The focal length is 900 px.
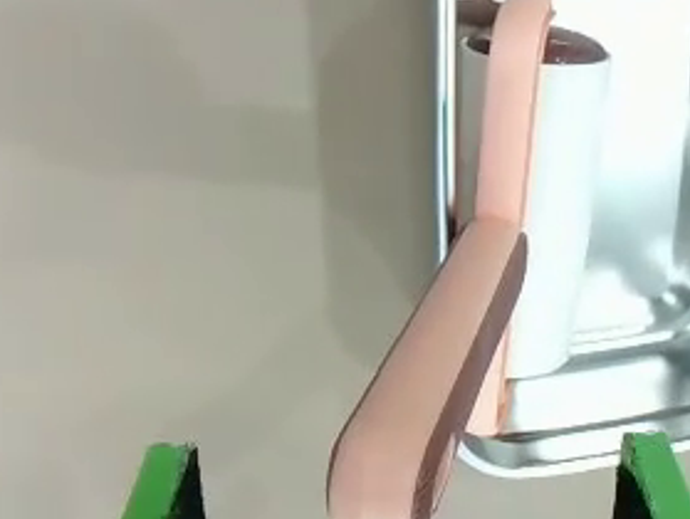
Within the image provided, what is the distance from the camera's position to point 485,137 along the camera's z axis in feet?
0.745

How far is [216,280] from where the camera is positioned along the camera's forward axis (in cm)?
30.1

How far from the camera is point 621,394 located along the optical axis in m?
0.306

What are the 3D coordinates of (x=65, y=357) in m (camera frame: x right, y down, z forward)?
(-0.099, 0.035, 0.308)

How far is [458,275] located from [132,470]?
0.187 m

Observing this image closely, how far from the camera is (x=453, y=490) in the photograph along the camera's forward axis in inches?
13.96

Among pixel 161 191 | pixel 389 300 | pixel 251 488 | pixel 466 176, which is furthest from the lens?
pixel 251 488

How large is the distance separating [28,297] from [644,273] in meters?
0.221

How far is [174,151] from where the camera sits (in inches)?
11.02

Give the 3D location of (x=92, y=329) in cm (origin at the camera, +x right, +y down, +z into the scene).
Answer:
(-8.8, 2.5, 30.4)

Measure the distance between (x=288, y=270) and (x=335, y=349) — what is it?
0.036 m

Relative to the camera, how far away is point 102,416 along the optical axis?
320 mm

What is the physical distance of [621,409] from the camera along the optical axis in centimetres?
30.0

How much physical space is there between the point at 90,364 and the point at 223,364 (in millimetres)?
48

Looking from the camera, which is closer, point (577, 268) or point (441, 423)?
point (441, 423)

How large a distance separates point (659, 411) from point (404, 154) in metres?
0.126

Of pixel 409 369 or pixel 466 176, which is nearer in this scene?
pixel 409 369

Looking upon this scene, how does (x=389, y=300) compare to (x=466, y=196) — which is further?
(x=389, y=300)

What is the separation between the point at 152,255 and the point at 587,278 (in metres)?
0.155

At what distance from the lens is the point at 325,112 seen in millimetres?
280

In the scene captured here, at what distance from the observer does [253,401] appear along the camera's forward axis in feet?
1.065

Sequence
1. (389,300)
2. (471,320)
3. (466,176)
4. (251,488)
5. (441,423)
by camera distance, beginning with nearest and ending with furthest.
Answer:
(441,423) < (471,320) < (466,176) < (389,300) < (251,488)

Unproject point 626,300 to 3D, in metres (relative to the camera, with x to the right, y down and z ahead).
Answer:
(0.105, 0.016, 0.324)
